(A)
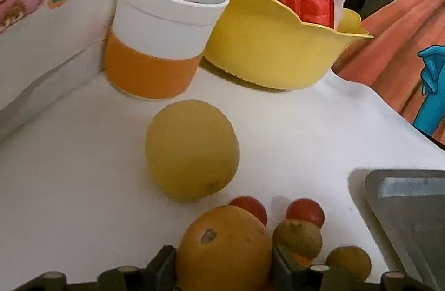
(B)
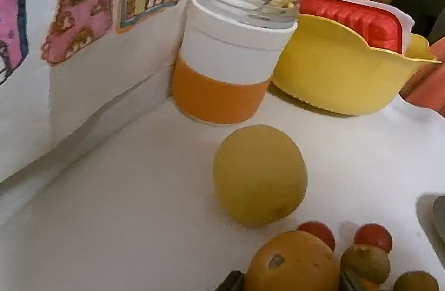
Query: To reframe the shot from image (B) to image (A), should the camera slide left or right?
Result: right
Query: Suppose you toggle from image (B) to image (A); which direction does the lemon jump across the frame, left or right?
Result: left
